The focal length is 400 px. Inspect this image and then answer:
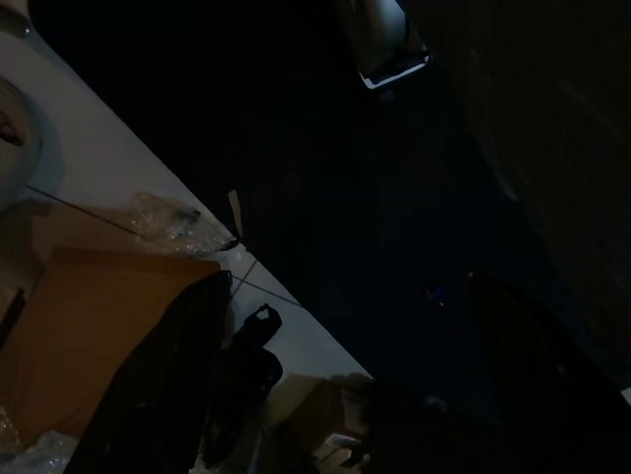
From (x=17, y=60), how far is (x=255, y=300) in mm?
554

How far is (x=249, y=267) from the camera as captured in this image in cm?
76.9

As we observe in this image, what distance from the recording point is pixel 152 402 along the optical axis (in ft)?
0.230

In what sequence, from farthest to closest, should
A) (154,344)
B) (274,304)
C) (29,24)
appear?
(274,304), (29,24), (154,344)

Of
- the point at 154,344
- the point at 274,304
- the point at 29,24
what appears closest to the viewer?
the point at 154,344

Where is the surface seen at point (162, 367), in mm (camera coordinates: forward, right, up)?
(75, -30, -25)

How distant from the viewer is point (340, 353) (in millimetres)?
924

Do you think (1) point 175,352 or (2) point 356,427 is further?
(2) point 356,427

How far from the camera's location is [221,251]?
0.740 meters

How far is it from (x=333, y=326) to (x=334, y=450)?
289 mm

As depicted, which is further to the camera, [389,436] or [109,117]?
[389,436]

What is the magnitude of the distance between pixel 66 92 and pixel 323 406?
80.6cm

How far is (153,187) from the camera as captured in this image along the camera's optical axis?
0.687 meters

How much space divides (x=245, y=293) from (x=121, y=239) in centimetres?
25.3

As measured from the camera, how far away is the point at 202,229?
0.717 meters

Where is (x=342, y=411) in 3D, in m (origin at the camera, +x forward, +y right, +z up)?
(0.902, 0.062, -0.404)

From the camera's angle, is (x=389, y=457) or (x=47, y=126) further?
(x=389, y=457)

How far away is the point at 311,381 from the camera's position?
955 millimetres

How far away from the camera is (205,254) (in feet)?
2.395

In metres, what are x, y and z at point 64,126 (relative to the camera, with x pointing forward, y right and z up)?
(0.618, -0.401, 0.175)

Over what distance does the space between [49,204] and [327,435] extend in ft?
2.413

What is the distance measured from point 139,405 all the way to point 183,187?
67.2 centimetres

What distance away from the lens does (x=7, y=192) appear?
615 millimetres
